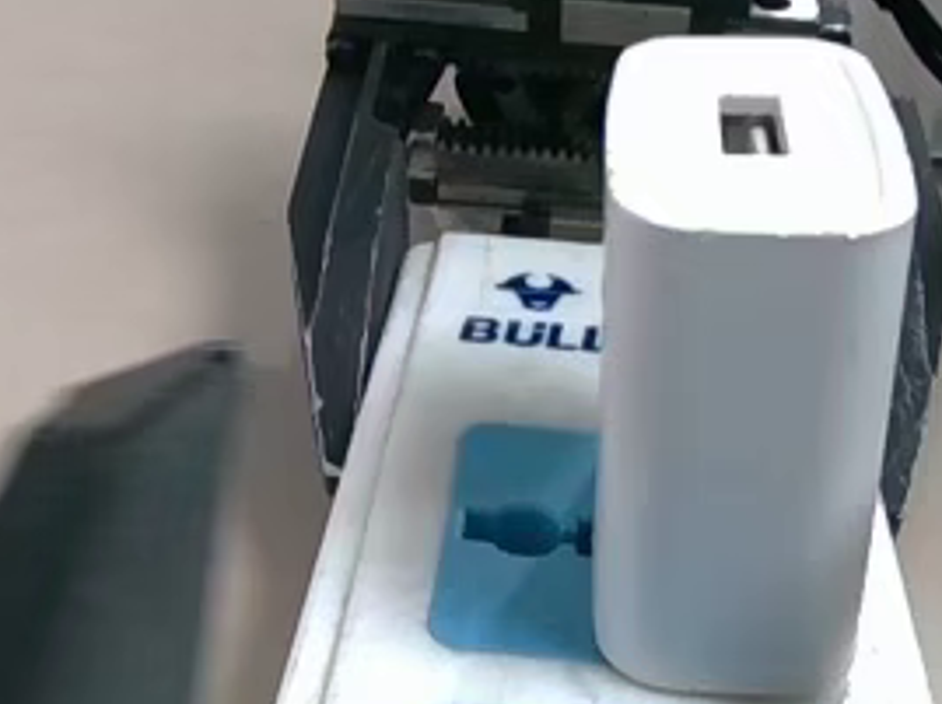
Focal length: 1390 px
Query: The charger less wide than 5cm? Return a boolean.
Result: True
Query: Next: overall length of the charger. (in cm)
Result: 5.8
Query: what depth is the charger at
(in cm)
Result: 10.4
